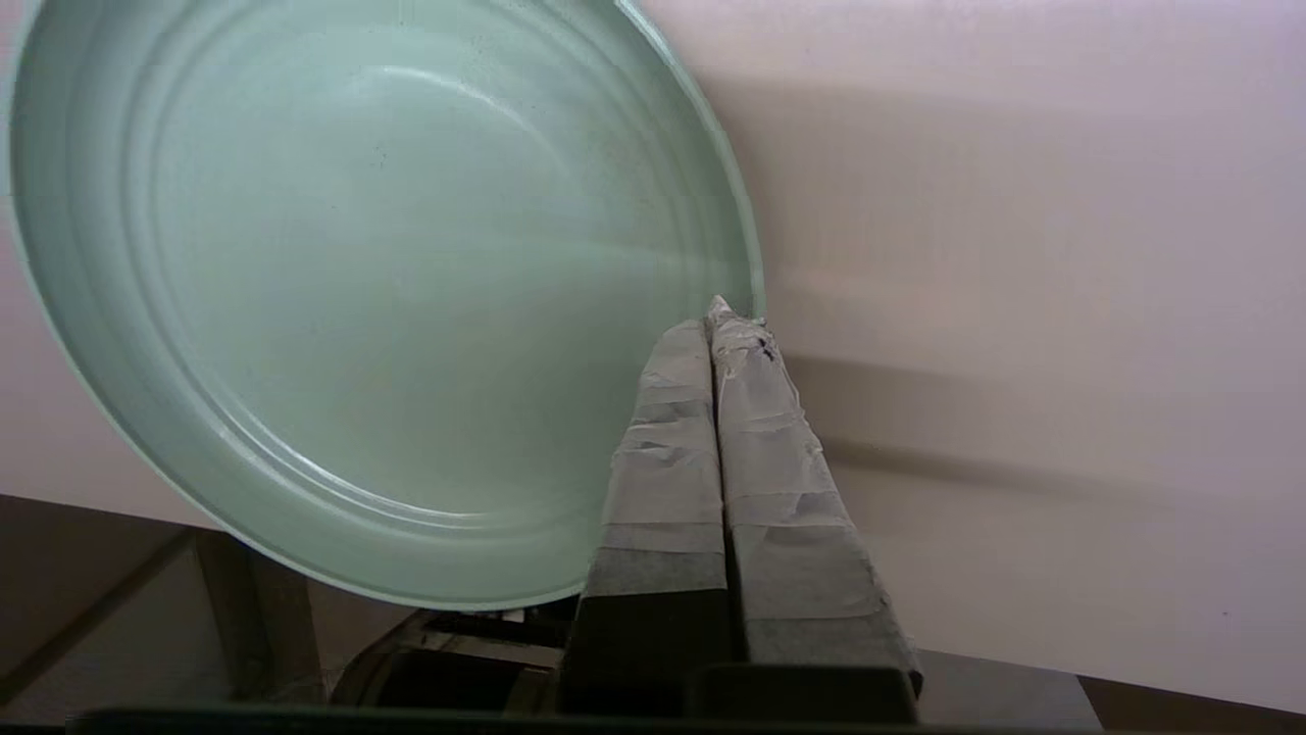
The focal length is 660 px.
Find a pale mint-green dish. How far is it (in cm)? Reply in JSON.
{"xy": [383, 212], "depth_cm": 17.6}
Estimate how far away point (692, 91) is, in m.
0.142
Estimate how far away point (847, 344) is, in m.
0.170
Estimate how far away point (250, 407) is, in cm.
20.8
